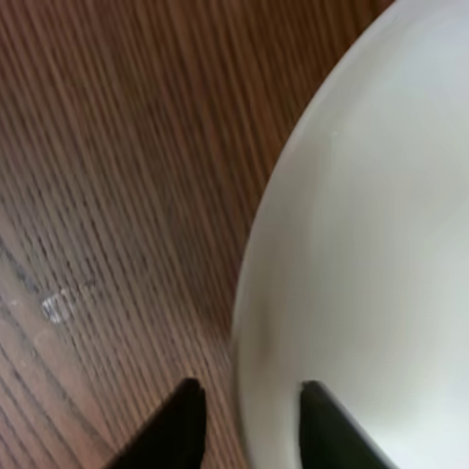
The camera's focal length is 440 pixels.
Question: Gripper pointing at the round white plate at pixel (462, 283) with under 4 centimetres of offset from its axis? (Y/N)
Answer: N

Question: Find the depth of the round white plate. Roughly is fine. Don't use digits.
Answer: sixteen centimetres

